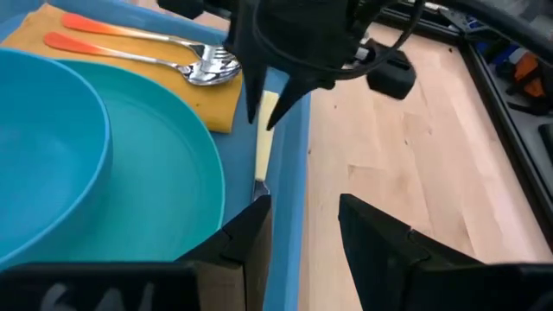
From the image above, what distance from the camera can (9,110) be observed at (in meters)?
0.192

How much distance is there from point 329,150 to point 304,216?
0.087 meters

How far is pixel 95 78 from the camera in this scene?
25.3cm

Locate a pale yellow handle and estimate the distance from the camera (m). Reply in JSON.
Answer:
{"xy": [263, 148], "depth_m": 0.291}

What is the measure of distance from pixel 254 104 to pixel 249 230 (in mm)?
176

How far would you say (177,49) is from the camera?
32.0 cm

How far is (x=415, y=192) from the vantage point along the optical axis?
1.042 feet

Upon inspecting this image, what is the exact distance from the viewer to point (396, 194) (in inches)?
12.14

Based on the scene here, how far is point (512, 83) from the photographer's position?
6.998 feet

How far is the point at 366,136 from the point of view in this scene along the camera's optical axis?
34.2 cm

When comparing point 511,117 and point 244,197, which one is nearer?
point 244,197

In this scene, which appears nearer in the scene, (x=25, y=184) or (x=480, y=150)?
(x=25, y=184)

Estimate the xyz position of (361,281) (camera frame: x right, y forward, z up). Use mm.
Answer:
(25, 84, -37)

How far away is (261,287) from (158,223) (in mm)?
168

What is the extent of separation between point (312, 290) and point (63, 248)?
179 mm

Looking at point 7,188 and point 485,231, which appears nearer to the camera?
point 7,188

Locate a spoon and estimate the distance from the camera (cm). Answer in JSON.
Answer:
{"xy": [207, 73], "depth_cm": 30.2}

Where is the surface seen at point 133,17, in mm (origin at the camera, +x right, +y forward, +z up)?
(-167, 320, 162)

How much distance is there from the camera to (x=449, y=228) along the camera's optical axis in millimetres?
304
